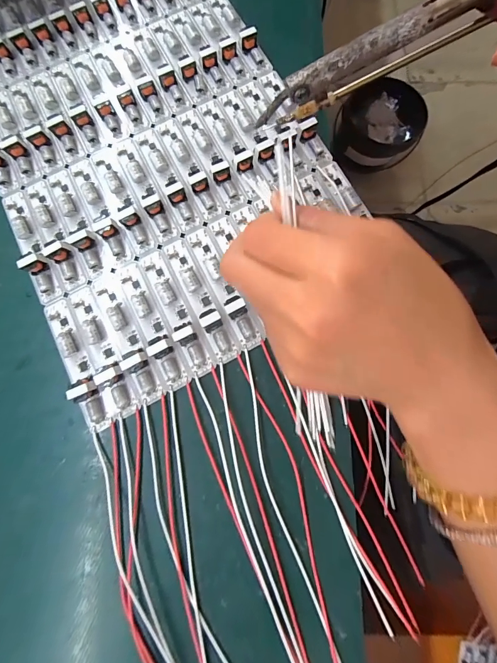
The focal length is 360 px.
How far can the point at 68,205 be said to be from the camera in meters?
0.19

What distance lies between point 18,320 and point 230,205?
0.14 m

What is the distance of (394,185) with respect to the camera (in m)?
0.95

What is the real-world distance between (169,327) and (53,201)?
108 mm

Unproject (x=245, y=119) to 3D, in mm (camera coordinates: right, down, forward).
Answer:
(-3, -133, 194)

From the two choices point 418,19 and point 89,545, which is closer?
point 418,19

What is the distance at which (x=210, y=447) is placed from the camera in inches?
7.93

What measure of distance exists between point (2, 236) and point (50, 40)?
14.2cm

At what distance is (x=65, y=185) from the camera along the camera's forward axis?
0.648 feet

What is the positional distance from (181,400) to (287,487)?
6.9 centimetres

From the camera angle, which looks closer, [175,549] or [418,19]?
[418,19]

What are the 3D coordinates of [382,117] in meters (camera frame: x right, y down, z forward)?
(0.341, -0.558, 0.824)

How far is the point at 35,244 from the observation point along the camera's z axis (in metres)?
0.20

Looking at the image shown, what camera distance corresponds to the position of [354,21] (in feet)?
3.51

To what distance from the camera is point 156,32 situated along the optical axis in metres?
0.20

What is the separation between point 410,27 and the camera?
12.7cm

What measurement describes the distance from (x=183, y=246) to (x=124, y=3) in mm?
183

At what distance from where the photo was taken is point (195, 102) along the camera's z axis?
20.1cm

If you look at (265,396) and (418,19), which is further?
(265,396)

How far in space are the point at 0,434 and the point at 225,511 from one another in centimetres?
12.4

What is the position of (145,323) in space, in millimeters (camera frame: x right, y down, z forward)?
(-59, -8, 200)
